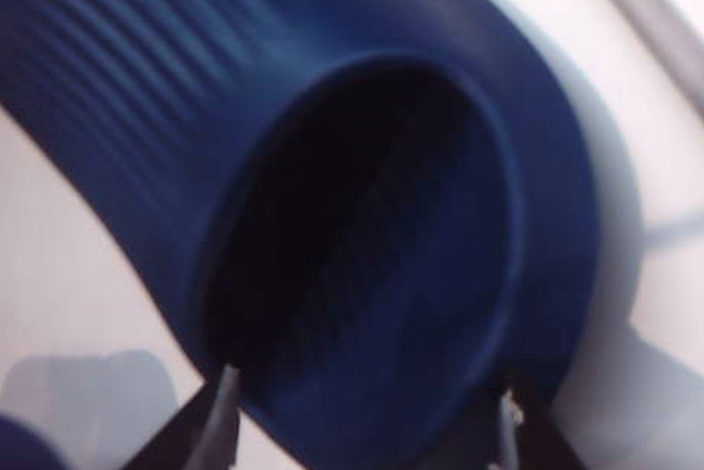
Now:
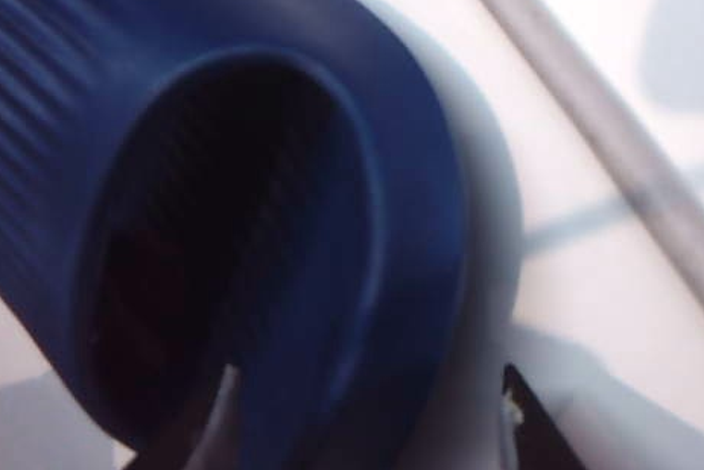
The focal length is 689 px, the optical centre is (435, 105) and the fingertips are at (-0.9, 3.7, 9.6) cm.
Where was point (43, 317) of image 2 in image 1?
[161, 267]
